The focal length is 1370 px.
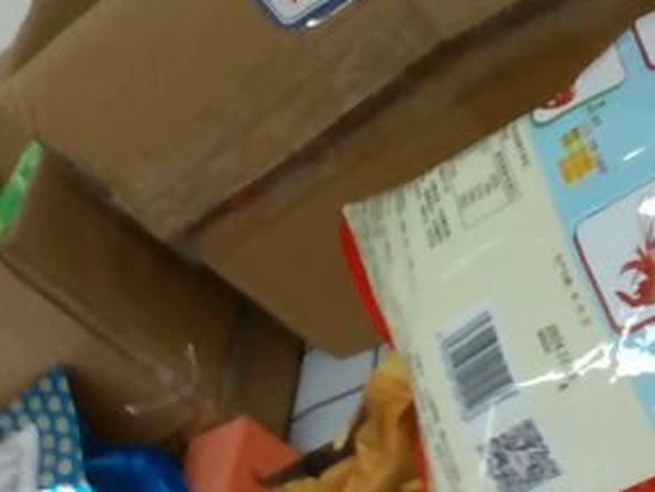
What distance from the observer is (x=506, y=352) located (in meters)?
0.383

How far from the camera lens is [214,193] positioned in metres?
0.512

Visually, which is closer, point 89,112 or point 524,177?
point 524,177

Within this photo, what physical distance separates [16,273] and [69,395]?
0.052 metres

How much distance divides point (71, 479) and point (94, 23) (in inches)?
6.32

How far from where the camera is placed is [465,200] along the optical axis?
1.340ft

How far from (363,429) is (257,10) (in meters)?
0.142

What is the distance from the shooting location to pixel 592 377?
1.213ft

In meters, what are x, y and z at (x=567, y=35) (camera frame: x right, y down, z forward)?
(0.079, -0.070, 0.455)

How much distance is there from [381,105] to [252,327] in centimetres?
14.3

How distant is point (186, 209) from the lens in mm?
518

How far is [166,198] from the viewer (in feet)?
1.689

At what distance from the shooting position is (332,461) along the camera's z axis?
0.475m

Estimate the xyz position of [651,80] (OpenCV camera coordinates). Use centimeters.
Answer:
(9.2, -4.7, 39.1)

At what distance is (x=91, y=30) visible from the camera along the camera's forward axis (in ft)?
1.525

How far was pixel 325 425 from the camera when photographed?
56.0 centimetres

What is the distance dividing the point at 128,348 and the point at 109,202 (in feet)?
0.183

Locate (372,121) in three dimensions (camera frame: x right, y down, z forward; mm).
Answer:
(16, -44, 486)

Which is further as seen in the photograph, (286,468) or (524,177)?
(286,468)
